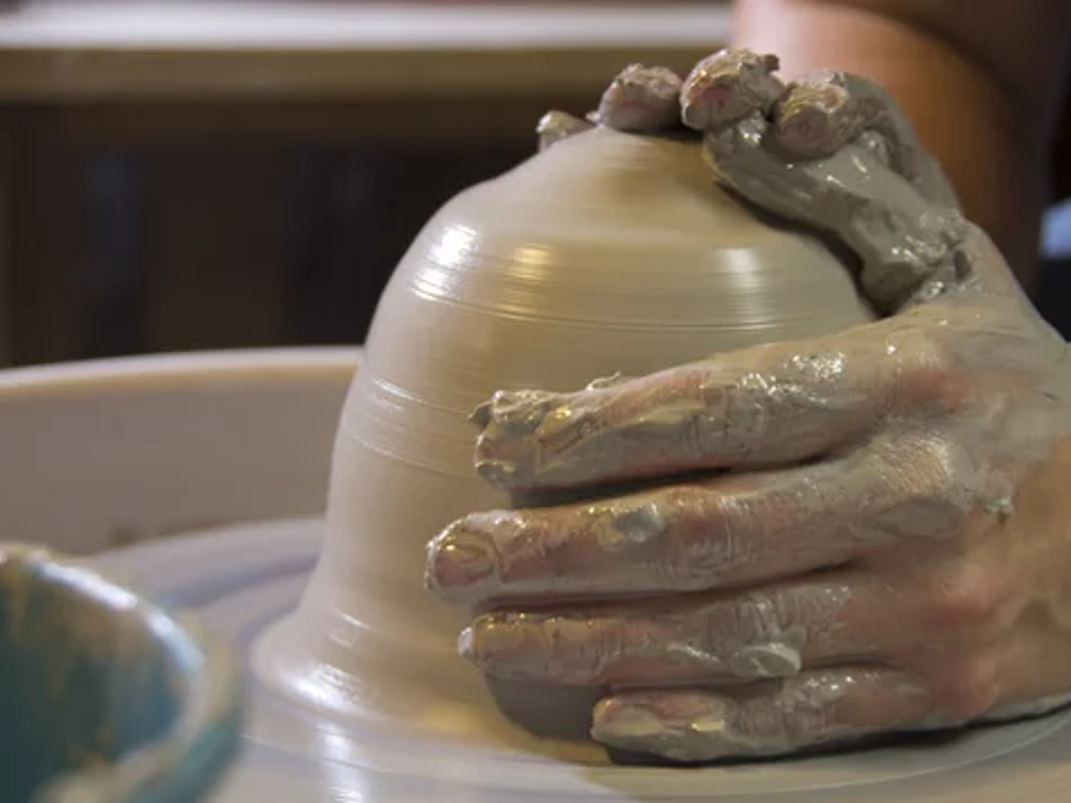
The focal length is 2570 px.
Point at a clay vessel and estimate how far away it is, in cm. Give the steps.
Pixel: (501, 328)
Endpoints: (303, 698), (695, 143)
Span in the image = sqrt((695 - 303)^2 + (698 - 143)^2) = 679 px
True span ≈ 17.0 cm
Distance = focal length * true span / span in the image = 2570 * 17.0 / 679 = 64.3 cm
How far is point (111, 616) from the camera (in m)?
0.411
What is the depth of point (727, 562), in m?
0.597
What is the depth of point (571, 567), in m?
0.595
